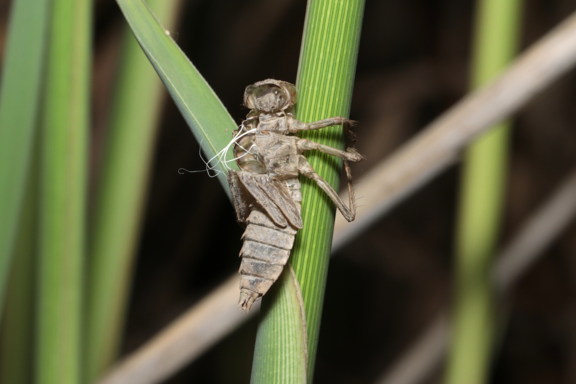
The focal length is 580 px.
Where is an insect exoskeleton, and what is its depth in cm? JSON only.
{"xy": [275, 182], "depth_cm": 8.2}
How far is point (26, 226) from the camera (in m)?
0.090
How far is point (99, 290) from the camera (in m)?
0.100
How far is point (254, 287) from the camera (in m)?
0.073
